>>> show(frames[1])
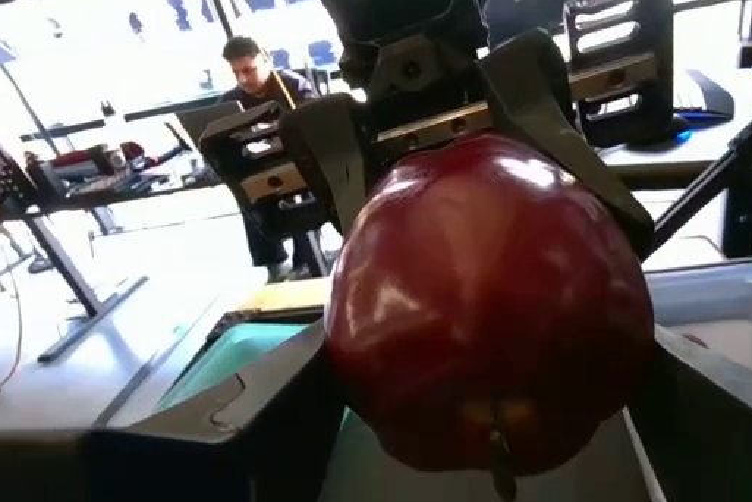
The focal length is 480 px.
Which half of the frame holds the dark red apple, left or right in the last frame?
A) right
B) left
A
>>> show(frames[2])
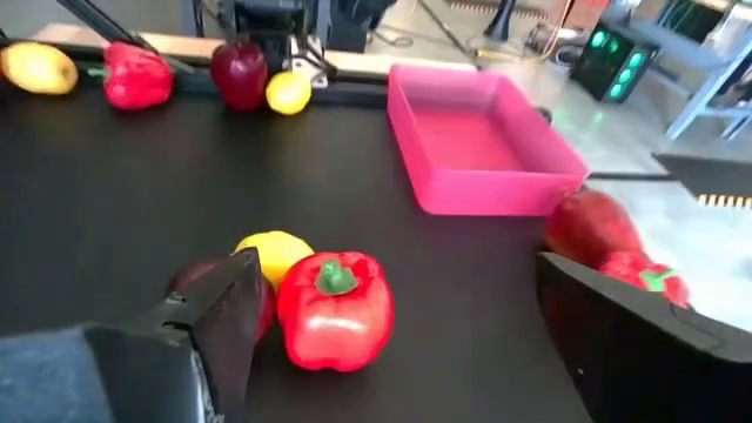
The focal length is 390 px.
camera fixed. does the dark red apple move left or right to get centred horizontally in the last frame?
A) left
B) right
B
